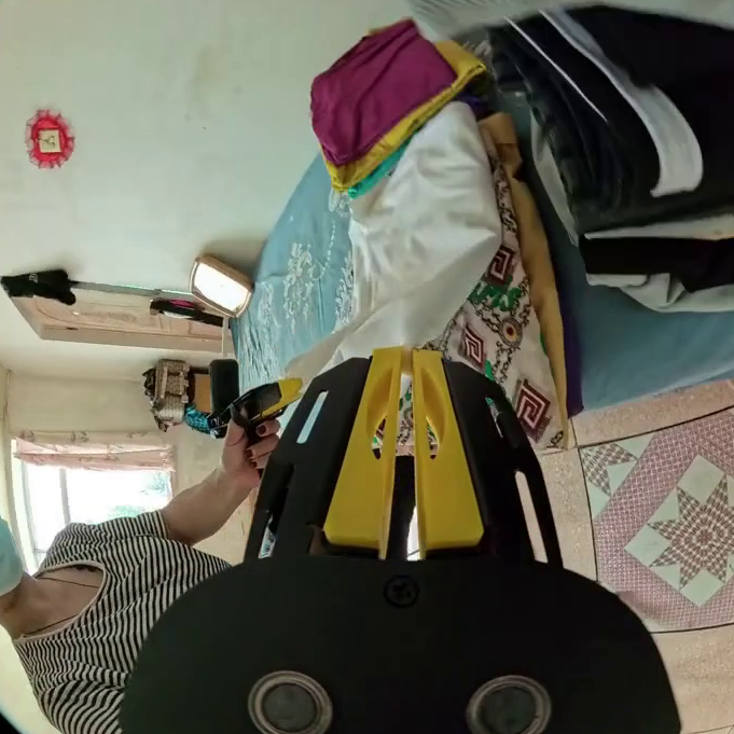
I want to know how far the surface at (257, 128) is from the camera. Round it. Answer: The surface at (257, 128) sits about 84cm away.
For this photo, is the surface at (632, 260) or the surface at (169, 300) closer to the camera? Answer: Should be the surface at (632, 260).
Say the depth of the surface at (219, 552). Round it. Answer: Around 310cm.
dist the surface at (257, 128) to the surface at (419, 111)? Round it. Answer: Estimated: 80cm.
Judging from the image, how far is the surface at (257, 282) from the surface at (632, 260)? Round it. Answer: The distance is about 166cm.
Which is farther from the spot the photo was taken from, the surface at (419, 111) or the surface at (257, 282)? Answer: The surface at (257, 282) is farther.
